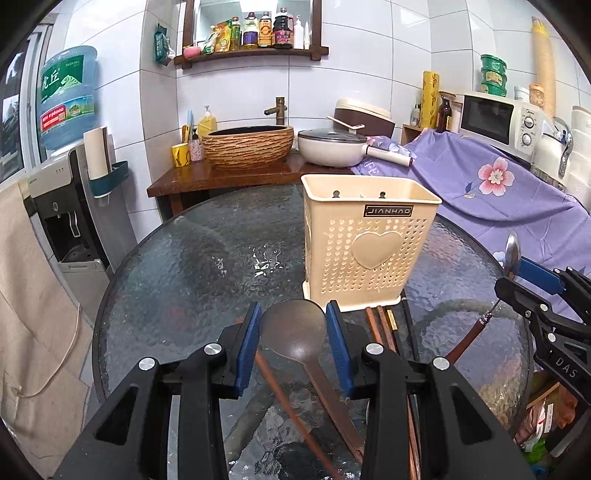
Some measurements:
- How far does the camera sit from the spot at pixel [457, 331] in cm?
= 23.8
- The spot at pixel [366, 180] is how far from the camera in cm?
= 24.9
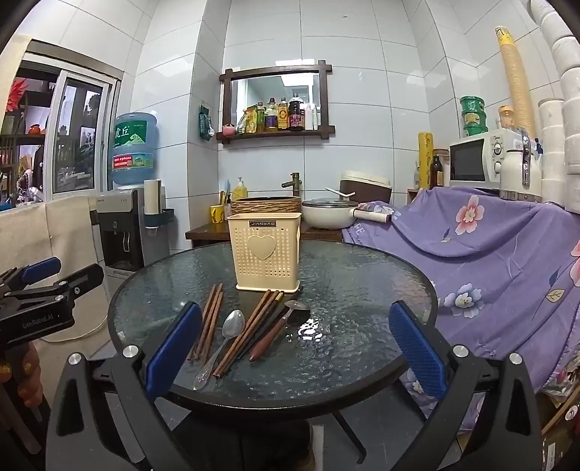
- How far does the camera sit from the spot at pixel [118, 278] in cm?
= 98.9
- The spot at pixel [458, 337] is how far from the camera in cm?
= 48.8
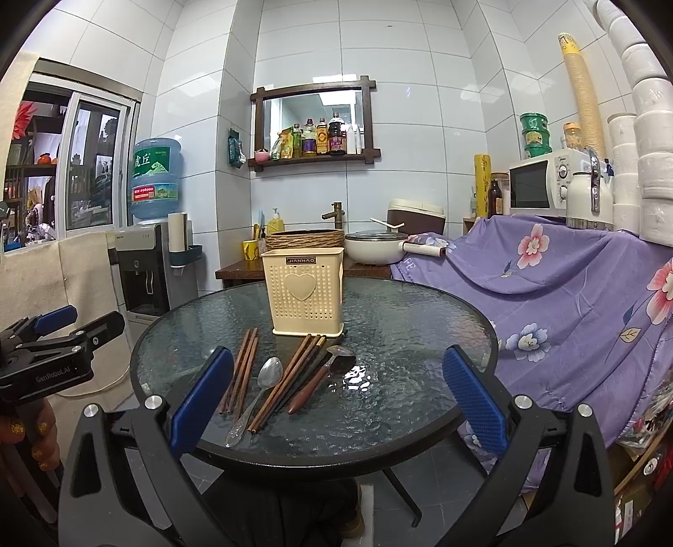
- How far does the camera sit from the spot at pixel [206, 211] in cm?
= 113.1
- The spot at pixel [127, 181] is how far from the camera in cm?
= 97.8
